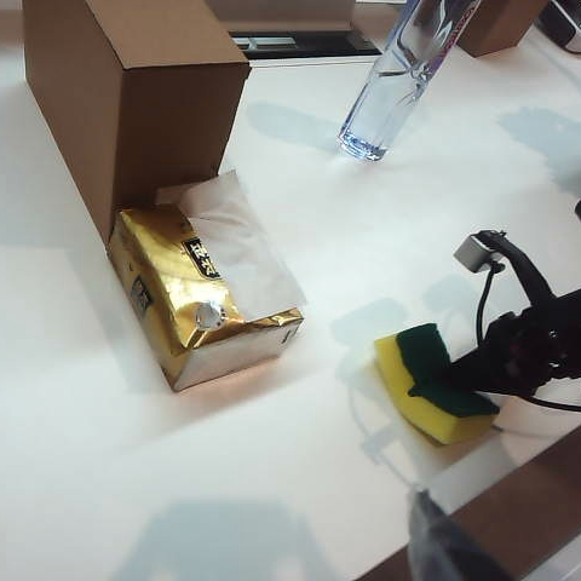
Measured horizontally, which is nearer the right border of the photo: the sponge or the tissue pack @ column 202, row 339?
the sponge
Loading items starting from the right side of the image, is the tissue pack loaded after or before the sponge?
after
